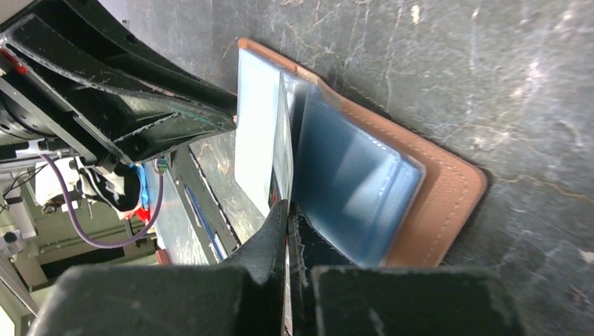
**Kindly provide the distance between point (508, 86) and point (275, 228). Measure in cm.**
approx. 7.7 cm

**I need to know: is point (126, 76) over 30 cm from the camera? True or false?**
false

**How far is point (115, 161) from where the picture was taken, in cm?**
approx. 22.0 cm

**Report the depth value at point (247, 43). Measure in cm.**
approx. 19.4 cm

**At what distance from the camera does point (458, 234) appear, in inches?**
approx. 4.1 in

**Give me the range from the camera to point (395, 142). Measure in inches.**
approx. 4.4 in

